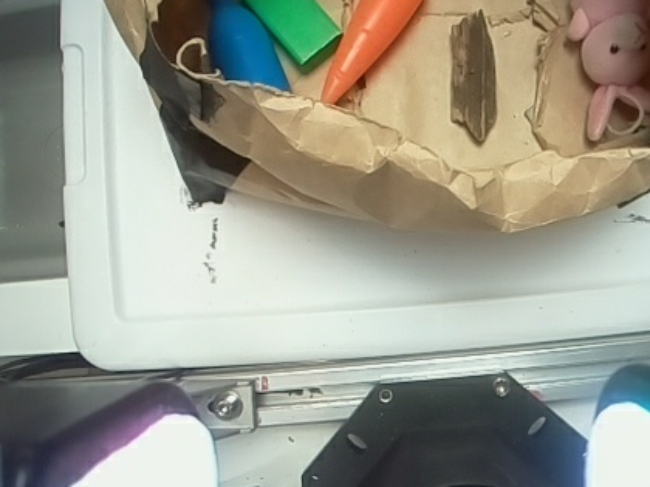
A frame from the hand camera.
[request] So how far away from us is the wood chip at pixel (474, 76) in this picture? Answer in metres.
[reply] 0.291
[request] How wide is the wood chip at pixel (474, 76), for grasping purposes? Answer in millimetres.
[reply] 26
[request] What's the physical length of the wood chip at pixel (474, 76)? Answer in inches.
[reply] 2.9
